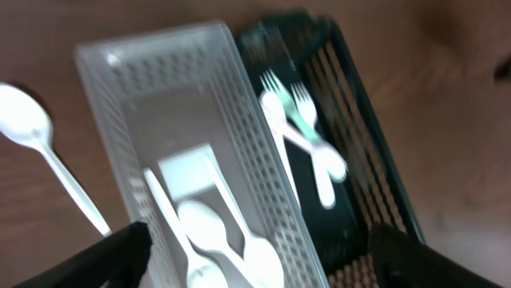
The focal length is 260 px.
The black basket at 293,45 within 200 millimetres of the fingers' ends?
Nope
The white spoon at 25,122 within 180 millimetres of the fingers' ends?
Nope
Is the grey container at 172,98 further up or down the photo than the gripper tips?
Up
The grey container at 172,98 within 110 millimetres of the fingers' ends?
Nope
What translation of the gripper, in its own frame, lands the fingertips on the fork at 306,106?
63 millimetres to the right, 31 millimetres down, 249 millimetres forward
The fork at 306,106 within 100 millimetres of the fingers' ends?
Nope
